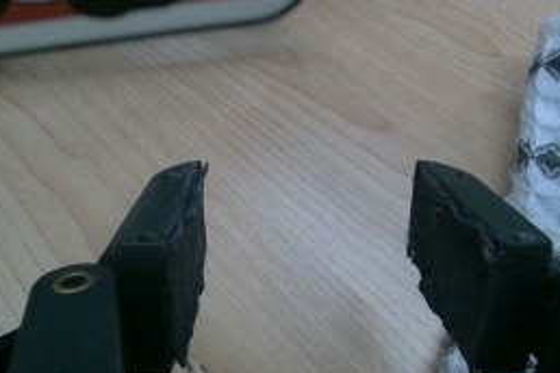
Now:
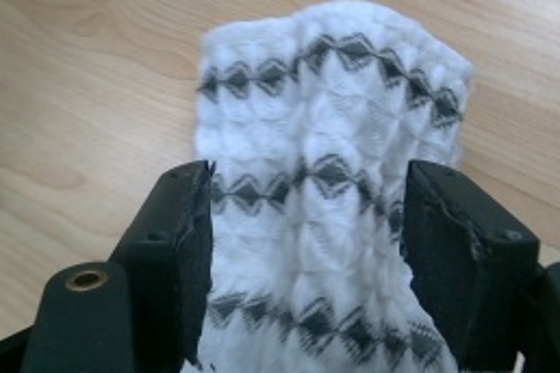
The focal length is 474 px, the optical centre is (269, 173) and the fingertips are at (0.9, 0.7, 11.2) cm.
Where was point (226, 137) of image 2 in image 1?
out of view
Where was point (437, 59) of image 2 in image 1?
out of view
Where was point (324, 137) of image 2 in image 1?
out of view
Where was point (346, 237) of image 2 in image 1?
out of view
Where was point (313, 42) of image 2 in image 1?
out of view
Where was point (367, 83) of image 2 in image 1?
out of view
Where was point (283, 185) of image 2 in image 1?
out of view
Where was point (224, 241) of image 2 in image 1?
[557, 204]
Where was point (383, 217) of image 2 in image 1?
out of view
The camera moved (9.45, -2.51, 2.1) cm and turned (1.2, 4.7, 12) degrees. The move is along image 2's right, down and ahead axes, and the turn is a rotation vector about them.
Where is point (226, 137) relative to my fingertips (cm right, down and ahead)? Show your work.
Match in image 1: out of view, so can't triangulate
Depth by eye ≈ 14.3 cm
Right of the camera = (x − centre x) × depth ÷ focal length = (226 − 269) × 14.3 ÷ 474 = -1.3 cm
Down from the camera = (y − centre y) × depth ÷ focal length = (137 − 173) × 14.3 ÷ 474 = -1.1 cm
From the fingertips = (right, down, depth) − fingertips = (-1.3, -1.1, 14.3) − (0.9, 0.7, 11.2) = (-2.2, -1.8, 3.1) cm
Between the fingers? no
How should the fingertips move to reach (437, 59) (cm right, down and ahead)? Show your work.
Match in image 1: out of view, so can't triangulate
Depth by eye ≈ 12.0 cm
Right of the camera = (x − centre x) × depth ÷ focal length = (437 − 269) × 12.0 ÷ 474 = 4.3 cm
Down from the camera = (y − centre y) × depth ÷ focal length = (59 − 173) × 12.0 ÷ 474 = -2.9 cm
From the fingertips = (right, down, depth) − fingertips = (4.3, -2.9, 12.0) − (0.9, 0.7, 11.2) = (3.4, -3.6, 0.8) cm
Between the fingers? no
